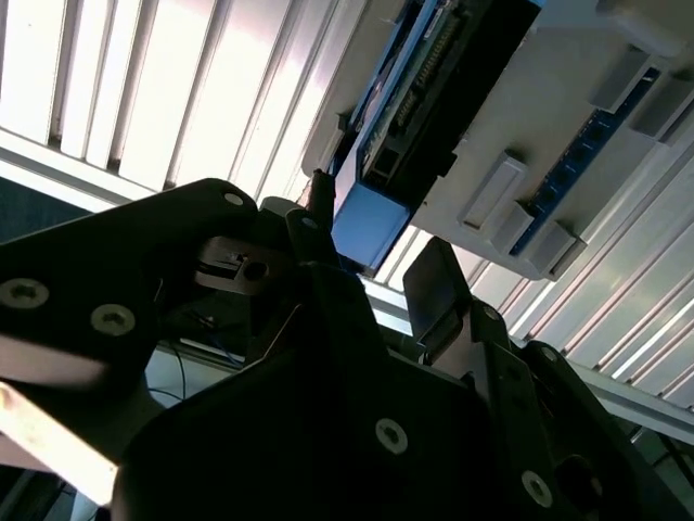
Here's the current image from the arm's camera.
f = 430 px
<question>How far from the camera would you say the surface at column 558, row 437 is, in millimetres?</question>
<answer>97 millimetres.</answer>
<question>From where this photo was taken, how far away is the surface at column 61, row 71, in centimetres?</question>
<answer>26.8 centimetres.</answer>
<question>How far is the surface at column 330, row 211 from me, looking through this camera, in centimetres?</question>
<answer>12.9 centimetres.</answer>
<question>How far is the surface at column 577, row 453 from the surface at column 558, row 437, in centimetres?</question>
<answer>0.6 centimetres.</answer>
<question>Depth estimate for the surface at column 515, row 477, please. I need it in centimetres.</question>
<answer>6.6 centimetres.</answer>
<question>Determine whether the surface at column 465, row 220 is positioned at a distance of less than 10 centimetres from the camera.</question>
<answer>No.</answer>
